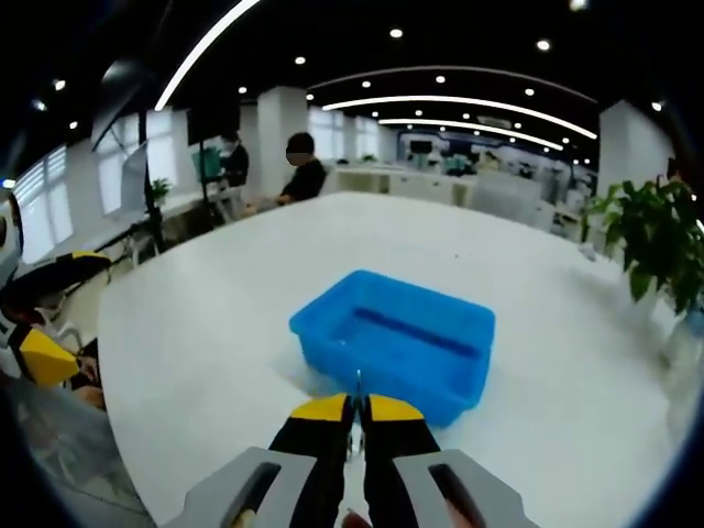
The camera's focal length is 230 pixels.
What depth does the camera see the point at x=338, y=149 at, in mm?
Around 4525 mm.
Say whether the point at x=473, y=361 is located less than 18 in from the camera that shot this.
yes
